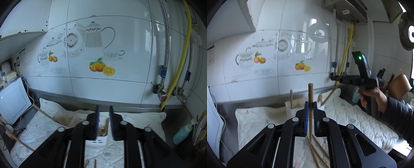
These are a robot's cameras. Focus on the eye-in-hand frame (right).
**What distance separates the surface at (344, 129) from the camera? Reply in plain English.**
Maybe 68 mm.

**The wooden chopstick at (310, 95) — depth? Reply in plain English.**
It's 123 mm away.

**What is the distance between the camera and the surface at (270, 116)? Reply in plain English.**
The depth is 385 mm.

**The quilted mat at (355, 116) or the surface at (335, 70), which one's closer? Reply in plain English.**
The quilted mat at (355, 116), I think.

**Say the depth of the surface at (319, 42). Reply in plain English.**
About 456 mm.

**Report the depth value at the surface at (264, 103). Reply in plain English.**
Roughly 376 mm from the viewpoint.

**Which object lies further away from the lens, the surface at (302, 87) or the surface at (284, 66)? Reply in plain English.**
The surface at (302, 87) is deeper.

